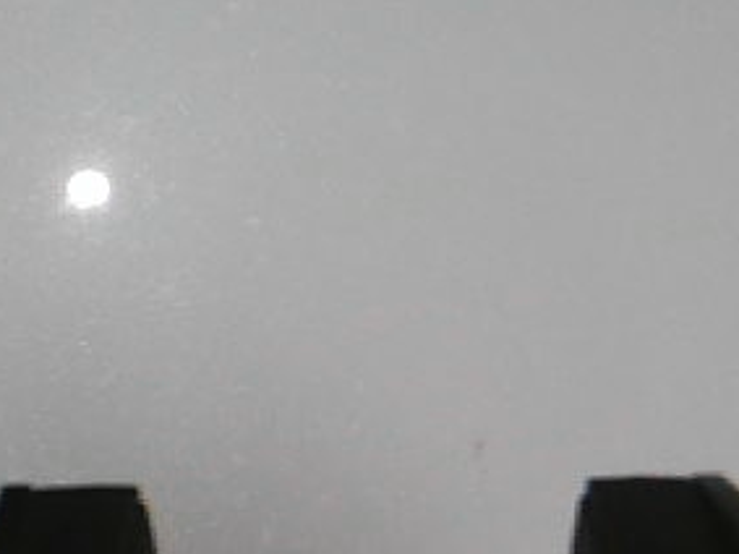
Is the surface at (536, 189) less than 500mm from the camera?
yes
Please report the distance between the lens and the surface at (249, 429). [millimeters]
Approximately 343mm.
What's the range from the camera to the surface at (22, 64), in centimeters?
Roughly 39.5cm from the viewpoint.
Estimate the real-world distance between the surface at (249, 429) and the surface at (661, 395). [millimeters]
I'd say 113mm.
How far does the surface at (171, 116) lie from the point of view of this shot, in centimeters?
About 39.0cm.
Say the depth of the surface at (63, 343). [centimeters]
Close to 35.1cm.
